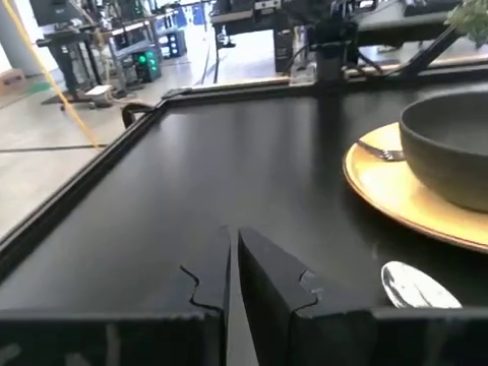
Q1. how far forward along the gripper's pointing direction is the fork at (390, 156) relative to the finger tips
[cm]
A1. 27.2 cm

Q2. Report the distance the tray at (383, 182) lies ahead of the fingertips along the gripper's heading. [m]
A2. 0.226 m

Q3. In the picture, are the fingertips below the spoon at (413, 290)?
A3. no

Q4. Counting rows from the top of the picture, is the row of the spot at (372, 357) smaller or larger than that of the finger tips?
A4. larger

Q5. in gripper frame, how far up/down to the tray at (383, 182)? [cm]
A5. 5.7 cm down

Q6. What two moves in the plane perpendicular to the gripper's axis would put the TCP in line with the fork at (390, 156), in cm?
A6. 20.4 cm to the right / 4.1 cm down

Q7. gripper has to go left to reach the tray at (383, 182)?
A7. no

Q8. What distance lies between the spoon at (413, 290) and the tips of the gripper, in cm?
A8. 18.9 cm

